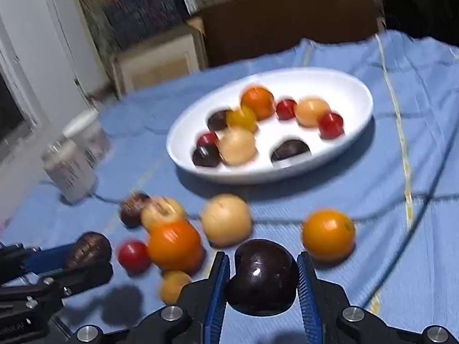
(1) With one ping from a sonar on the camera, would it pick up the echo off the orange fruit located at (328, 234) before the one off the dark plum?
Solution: no
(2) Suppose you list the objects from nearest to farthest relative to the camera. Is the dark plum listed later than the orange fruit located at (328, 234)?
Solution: no
